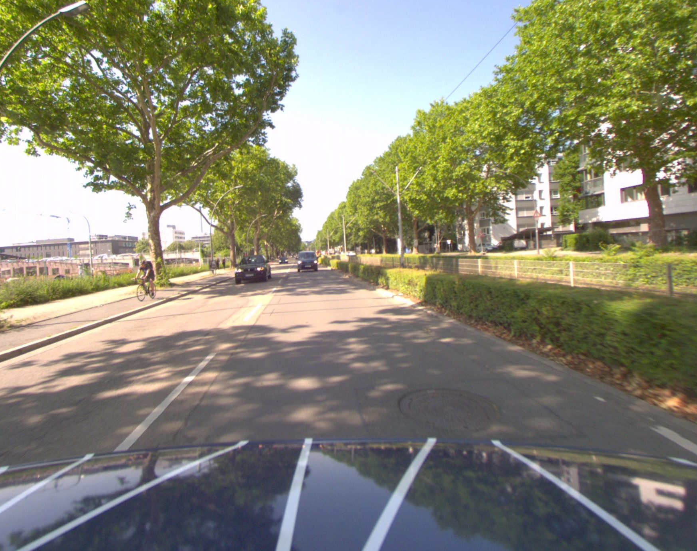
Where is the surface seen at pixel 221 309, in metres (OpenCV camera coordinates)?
(-4.31, 1.13, 11.83)

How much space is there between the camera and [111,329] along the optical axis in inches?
370

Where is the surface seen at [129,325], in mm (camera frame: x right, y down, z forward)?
(-6304, 1442, 9863)

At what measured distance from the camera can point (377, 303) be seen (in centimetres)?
1147

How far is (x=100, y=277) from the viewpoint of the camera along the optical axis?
20.6m

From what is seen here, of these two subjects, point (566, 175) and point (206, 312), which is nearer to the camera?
point (206, 312)

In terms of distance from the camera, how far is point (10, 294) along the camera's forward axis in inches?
514

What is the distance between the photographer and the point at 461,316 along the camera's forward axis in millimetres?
8030

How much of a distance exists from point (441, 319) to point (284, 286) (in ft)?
37.2

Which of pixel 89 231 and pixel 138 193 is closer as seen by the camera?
pixel 138 193

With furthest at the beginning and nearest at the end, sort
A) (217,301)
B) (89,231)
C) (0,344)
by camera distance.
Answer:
(89,231), (217,301), (0,344)

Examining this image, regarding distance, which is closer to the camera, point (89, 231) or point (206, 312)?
point (206, 312)

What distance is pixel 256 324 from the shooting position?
28.9 feet

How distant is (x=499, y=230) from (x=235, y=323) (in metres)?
64.8

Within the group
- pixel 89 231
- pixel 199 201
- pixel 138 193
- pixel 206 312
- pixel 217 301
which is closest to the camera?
pixel 206 312

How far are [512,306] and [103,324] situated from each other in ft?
34.0

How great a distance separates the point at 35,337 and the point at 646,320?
11.7 metres

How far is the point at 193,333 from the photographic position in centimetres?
825

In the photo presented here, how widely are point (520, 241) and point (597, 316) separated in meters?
45.8

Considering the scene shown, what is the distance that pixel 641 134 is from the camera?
22868mm

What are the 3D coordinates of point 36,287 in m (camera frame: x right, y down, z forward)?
(-13.42, 0.53, 14.25)

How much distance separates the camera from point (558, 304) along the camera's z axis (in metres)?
5.12

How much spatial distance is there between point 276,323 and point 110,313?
686 cm
